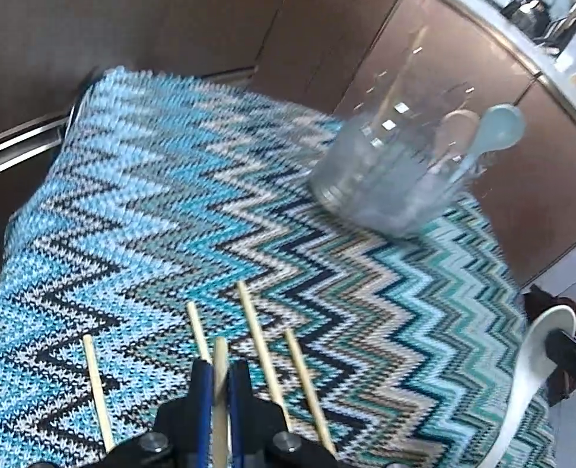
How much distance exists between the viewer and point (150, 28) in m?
0.363

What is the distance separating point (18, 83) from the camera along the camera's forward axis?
0.263 m

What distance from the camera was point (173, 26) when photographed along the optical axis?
39.4 cm

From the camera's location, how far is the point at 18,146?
309 mm

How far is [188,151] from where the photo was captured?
0.327 meters

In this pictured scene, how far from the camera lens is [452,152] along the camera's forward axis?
0.967 ft

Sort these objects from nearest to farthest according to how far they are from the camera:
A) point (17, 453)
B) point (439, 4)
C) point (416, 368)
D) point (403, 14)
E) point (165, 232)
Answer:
point (17, 453) < point (165, 232) < point (416, 368) < point (439, 4) < point (403, 14)

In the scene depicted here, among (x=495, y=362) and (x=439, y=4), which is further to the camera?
(x=439, y=4)

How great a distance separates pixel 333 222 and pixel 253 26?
1.252ft

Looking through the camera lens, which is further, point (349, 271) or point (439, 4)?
point (439, 4)

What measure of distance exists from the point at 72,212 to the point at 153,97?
18.5 cm

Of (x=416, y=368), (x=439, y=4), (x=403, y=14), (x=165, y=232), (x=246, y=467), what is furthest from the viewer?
(x=403, y=14)

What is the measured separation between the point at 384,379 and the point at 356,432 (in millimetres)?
53

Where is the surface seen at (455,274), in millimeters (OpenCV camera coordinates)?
(201, 43, 400)

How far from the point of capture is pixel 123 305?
8.32 inches

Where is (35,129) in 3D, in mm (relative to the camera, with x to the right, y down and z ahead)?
(-269, -126, 320)

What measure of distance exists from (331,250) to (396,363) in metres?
0.114

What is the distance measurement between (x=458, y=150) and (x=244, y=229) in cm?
20.1

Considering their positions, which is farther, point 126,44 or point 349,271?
point 126,44

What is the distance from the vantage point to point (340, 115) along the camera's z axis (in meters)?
1.213

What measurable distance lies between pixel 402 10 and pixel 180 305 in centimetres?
109.6

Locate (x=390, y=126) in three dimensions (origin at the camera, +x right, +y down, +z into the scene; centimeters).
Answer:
(8.8, -9.1, 29.0)

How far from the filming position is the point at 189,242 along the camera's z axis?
0.868 feet
